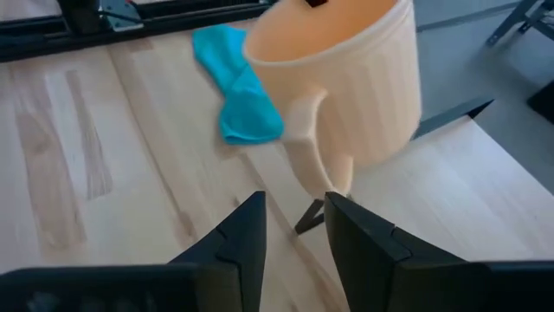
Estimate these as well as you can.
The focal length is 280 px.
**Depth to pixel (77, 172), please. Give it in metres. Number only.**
0.359

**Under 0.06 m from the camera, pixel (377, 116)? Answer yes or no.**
No

